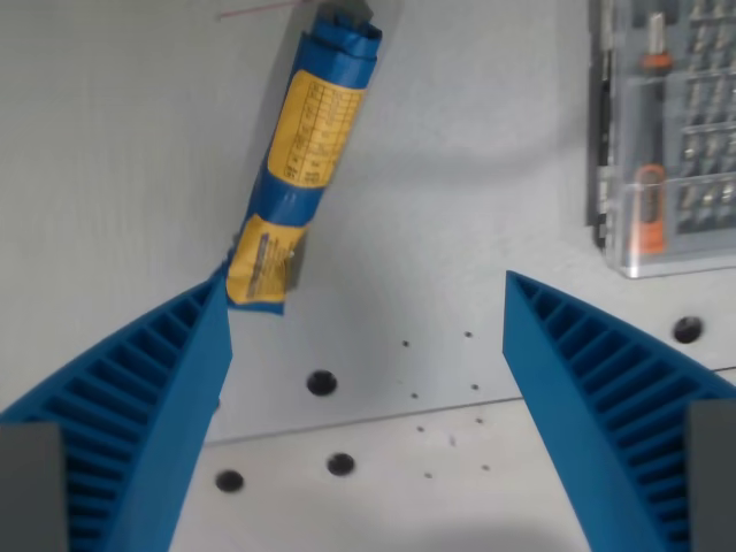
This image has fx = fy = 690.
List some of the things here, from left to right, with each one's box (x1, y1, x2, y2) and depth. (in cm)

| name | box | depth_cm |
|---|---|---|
| blue rolled package | [227, 12, 382, 314] | 29.6 |
| clear plastic screwdriver case | [601, 0, 736, 277] | 34.3 |
| orange black screwdriver | [630, 12, 674, 256] | 35.1 |
| metal screwdriver bit | [680, 185, 698, 210] | 34.6 |
| metal screwdriver bit | [683, 135, 700, 161] | 33.6 |
| metal screwdriver bit | [688, 54, 706, 74] | 32.1 |
| metal screwdriver bit | [692, 25, 710, 54] | 31.7 |
| metal screwdriver bit | [700, 186, 718, 208] | 34.8 |
| metal screwdriver bit | [705, 132, 721, 159] | 33.7 |
| metal screwdriver bit | [710, 51, 728, 71] | 32.1 |
| metal screwdriver bit | [711, 77, 728, 106] | 32.7 |

